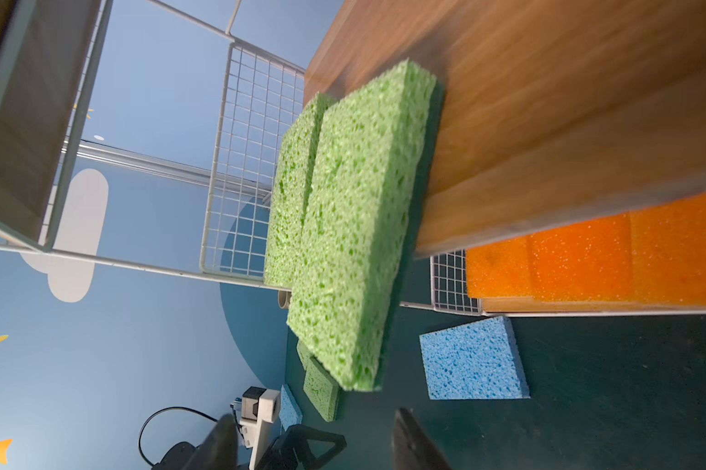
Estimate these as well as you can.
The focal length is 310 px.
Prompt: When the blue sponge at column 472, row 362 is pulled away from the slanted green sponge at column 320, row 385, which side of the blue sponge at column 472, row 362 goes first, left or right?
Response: right

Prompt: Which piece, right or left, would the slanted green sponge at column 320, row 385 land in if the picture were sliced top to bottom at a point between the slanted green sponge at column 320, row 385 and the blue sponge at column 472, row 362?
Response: left

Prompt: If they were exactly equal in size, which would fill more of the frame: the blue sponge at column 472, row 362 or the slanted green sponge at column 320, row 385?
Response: the blue sponge

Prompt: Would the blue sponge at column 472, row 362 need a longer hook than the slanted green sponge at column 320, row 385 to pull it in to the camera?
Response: no

